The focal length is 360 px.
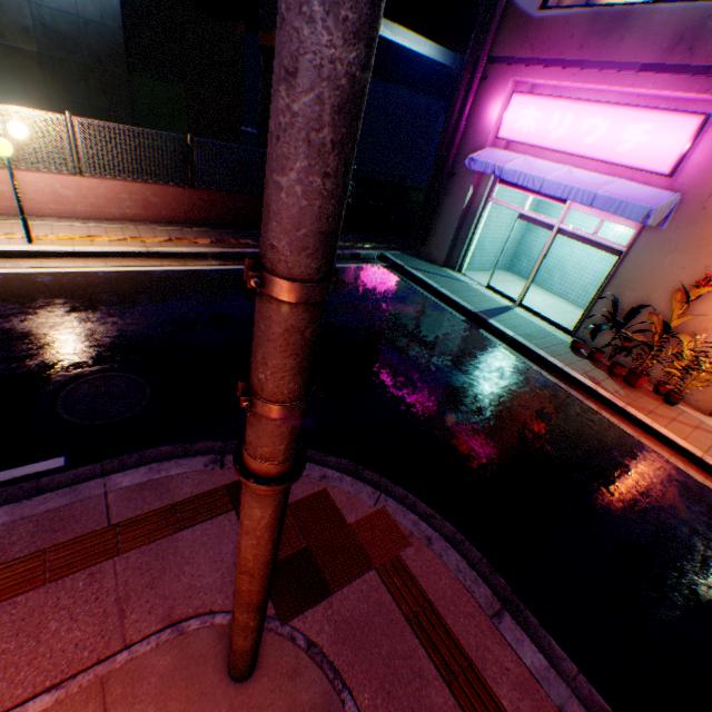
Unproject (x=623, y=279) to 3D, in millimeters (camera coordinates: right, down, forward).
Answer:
(6388, -1820, 8500)

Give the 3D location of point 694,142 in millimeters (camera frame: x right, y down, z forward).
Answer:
(7003, -4404, 7359)

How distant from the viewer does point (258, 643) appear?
2373 mm

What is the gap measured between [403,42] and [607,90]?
18630 mm

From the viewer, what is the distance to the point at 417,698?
9.09ft

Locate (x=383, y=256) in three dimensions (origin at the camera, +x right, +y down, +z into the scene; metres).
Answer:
(0.94, -3.45, 12.33)

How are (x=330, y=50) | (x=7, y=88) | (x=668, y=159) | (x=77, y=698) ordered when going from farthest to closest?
(x=7, y=88) → (x=668, y=159) → (x=77, y=698) → (x=330, y=50)

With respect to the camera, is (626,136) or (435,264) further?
(435,264)

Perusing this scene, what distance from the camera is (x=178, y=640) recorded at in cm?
274

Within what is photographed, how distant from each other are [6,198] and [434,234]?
1155 cm

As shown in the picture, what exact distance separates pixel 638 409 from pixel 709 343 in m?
1.89

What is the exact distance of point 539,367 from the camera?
8281 mm

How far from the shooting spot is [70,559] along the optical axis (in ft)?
9.88

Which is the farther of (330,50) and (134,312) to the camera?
(134,312)

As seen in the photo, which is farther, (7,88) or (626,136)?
(7,88)

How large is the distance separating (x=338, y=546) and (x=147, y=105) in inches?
925

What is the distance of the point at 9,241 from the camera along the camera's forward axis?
286 inches

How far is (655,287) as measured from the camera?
26.3 ft

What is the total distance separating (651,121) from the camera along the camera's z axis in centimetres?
751

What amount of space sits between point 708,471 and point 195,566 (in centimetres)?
826

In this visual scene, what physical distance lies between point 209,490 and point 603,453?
6.33 metres

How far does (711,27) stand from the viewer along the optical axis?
657 centimetres

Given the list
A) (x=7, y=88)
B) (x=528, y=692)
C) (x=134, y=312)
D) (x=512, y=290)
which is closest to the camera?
(x=528, y=692)
